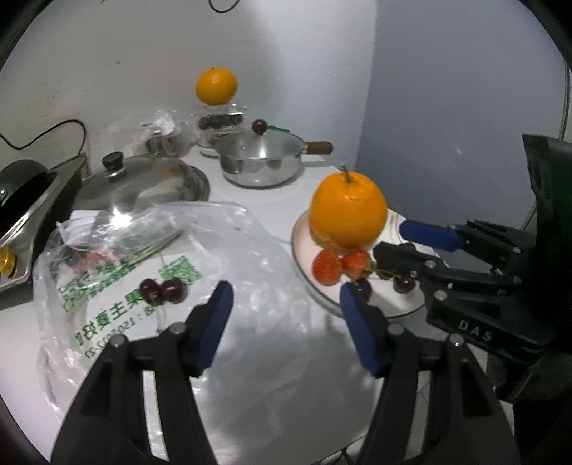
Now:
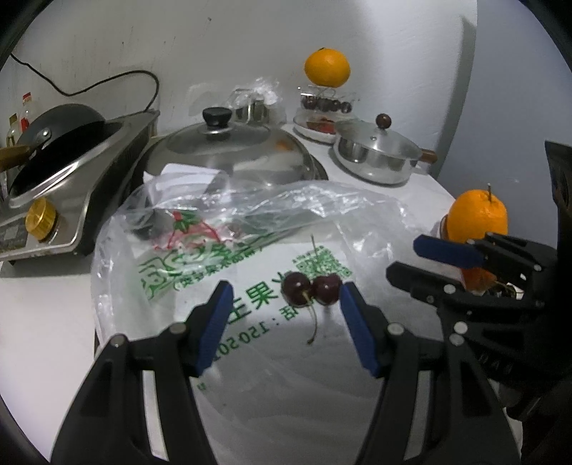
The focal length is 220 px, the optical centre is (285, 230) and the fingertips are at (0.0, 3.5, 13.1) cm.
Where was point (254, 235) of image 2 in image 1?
[128, 254]
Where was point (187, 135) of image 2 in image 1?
[94, 182]
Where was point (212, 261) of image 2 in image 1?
[105, 277]
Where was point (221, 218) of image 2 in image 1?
[104, 245]
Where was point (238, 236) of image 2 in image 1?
[118, 257]
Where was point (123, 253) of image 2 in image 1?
[49, 280]
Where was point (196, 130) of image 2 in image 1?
[101, 175]
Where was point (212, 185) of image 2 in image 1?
[96, 223]
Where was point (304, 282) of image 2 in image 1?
[150, 286]
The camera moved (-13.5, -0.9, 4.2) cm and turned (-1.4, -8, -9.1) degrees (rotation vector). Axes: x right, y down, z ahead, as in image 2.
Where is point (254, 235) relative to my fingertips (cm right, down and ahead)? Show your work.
Match in image 1: (128, 254)
Lens distortion: too large to triangulate
Depth ≈ 20.8 cm
Right of the camera = (x - centre x) × depth / focal length = (254 - 285) × 20.8 / 220 = -2.9 cm
Down from the camera = (y - centre y) × depth / focal length = (235 - 230) × 20.8 / 220 = 0.5 cm
From the fingertips = (right, down, depth) - fingertips = (-2.9, 0.5, 20.8) - (0.0, 3.5, 13.1) = (-2.9, -3.0, 7.7) cm
Is that point where the fingertips would close? no
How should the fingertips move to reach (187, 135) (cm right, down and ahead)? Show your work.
Match in image 1: (94, 182)
Lens distortion: too large to triangulate
Depth ≈ 27.0 cm
Right of the camera ≈ -13.9 cm
Down from the camera ≈ -13.6 cm
From the fingertips = (right, down, depth) - fingertips = (-13.9, -13.6, 27.0) - (0.0, 3.5, 13.1) = (-13.9, -17.1, 13.9) cm
Is that point where the fingertips would close? no
